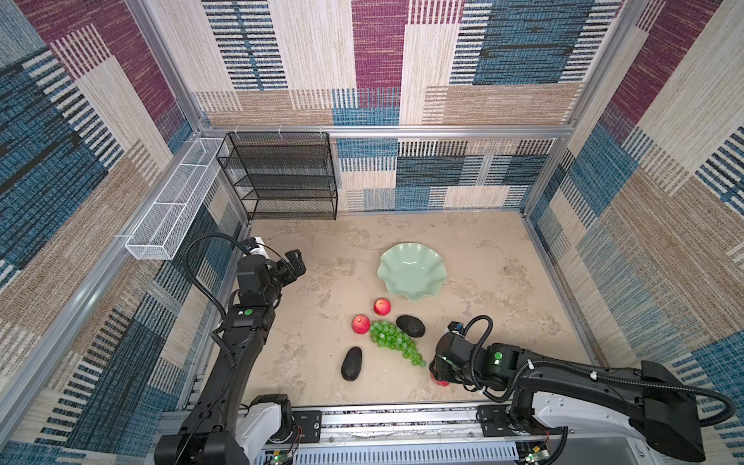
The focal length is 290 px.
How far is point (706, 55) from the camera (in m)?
0.578
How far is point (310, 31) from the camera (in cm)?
75.3
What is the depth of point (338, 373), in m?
0.810
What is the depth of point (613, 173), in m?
0.813
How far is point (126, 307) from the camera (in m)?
0.674
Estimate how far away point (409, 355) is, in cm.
85.1
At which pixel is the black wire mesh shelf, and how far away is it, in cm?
(271, 175), 112.5 cm
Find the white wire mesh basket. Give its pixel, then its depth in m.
(158, 235), 0.715 m
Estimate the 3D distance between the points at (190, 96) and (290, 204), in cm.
48.9
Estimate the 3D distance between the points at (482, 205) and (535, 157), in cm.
27.3
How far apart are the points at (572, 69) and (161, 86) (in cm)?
114.6
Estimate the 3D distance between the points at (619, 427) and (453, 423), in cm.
37.6
